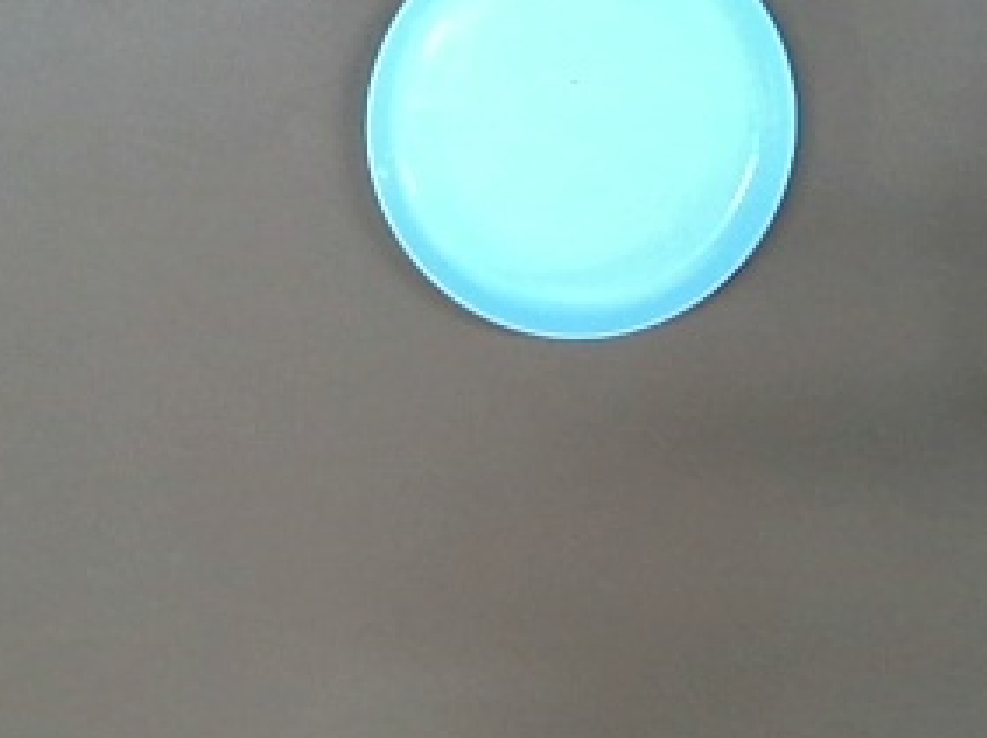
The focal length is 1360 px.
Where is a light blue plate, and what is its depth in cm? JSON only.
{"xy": [582, 92], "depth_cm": 60.1}
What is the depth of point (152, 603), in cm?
66.5
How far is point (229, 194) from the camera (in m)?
0.624
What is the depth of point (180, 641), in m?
0.668
